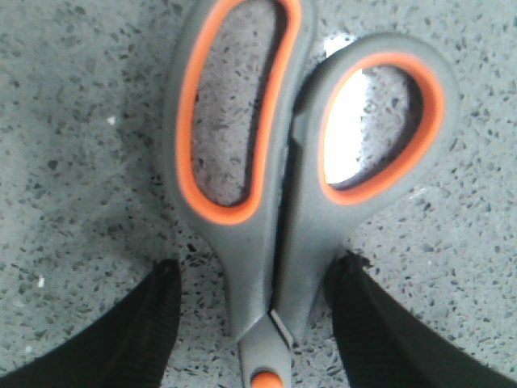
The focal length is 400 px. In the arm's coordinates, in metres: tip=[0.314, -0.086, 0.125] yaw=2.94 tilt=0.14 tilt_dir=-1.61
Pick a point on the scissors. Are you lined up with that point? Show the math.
Scissors: at (275, 250)
Spot straight below the gripper: (257, 287)
Gap right in the image ≈ 0.005 m
Gap up in the image ≈ 0.011 m
Image right, in the arm's axes = (cos(yaw), sin(yaw)) = (cos(2.94), sin(2.94)) = (-0.980, 0.200)
Image up, in the arm's axes = (-sin(yaw), cos(yaw)) = (-0.200, -0.980)
Move = gap right × image right + gap up × image up = 0.005 × (-0.980, 0.200) + 0.011 × (-0.200, -0.980) = (-0.007, -0.010) m
New position = tip + move = (0.314, -0.086) + (-0.007, -0.010) = (0.307, -0.096) m
Length of the move = √((-0.007)² + (-0.010)²) = 0.012 m
Lined up (within 0.02 m)? 0.012 < 0.02, so yes
